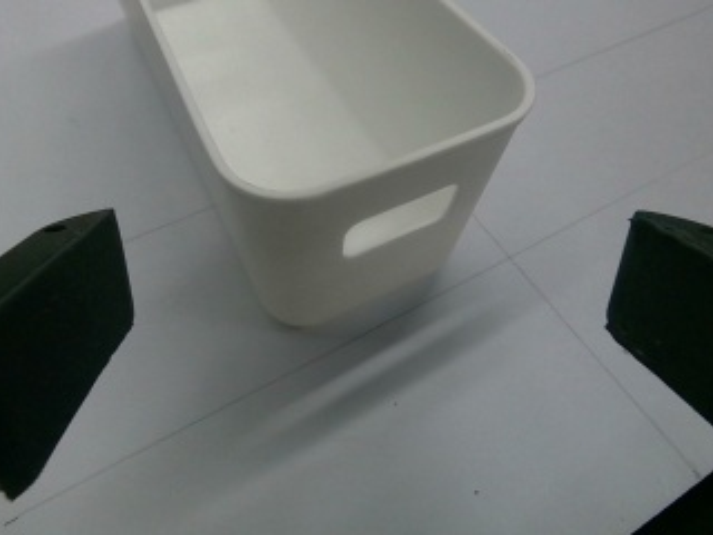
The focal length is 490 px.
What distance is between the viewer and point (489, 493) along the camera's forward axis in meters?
0.171

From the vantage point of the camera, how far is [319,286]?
0.539 ft

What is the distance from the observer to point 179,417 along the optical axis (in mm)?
179

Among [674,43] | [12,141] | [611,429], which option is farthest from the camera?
[674,43]

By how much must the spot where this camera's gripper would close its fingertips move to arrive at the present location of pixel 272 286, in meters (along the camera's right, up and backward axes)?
(-0.029, -0.011, -0.055)

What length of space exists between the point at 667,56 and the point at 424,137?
209 mm

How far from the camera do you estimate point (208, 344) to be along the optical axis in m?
0.195

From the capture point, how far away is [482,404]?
0.188 m

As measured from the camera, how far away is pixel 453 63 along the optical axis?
0.172m

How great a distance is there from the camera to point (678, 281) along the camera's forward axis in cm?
7.3

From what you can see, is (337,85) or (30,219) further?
(337,85)

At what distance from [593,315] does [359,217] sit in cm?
13.0

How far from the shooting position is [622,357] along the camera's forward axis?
201 millimetres

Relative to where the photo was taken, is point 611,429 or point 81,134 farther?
point 81,134

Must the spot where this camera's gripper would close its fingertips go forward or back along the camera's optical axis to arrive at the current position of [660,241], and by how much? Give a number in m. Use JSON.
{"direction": "back", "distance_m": 0.033}

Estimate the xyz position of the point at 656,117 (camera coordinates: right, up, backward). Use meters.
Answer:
(0.170, 0.085, -0.279)

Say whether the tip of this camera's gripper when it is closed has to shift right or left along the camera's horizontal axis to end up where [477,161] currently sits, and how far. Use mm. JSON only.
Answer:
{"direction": "right", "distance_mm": 35}

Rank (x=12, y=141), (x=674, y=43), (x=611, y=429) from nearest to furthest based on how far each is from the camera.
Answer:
(x=611, y=429)
(x=12, y=141)
(x=674, y=43)

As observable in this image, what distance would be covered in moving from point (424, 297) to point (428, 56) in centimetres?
9.7

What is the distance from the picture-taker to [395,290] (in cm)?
21.2

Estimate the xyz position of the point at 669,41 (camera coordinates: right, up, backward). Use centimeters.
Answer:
(20.1, 14.6, -31.7)

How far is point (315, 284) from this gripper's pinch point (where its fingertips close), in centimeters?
5.7

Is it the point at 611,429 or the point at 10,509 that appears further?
the point at 611,429

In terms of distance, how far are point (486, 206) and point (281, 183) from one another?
10.1 cm

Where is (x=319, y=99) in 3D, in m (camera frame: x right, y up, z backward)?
(-0.021, 0.094, -0.270)

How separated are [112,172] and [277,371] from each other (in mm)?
138

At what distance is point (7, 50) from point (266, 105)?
0.562 ft
